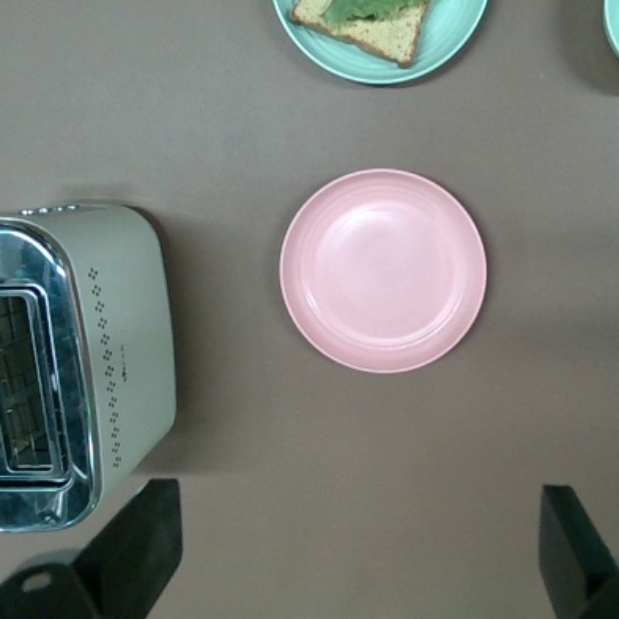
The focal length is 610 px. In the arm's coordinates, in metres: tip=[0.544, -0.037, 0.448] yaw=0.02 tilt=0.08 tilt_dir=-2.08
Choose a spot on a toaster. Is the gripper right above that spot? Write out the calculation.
Toaster: pixel (35, 359)
Where the gripper would land: (407, 279)
Gap right in the image ≈ -0.277 m
Gap up in the image ≈ -0.031 m
Image right, in the arm's axes = (cos(yaw), sin(yaw)) = (cos(0.02), sin(0.02)) = (1.000, 0.020)
Image up, in the arm's axes = (-sin(yaw), cos(yaw)) = (-0.020, 1.000)
Move = gap right × image right + gap up × image up = -0.277 × (1.000, 0.020) + (-0.031) × (-0.020, 1.000) = (-0.276, -0.037) m
Goal = tip + move = (0.544, -0.037) + (-0.276, -0.037) = (0.268, -0.074) m
Length of the move = √((-0.276)² + (-0.037)²) = 0.278 m
Lined up (within 0.02 m)? 0.278 ≥ 0.02, so no
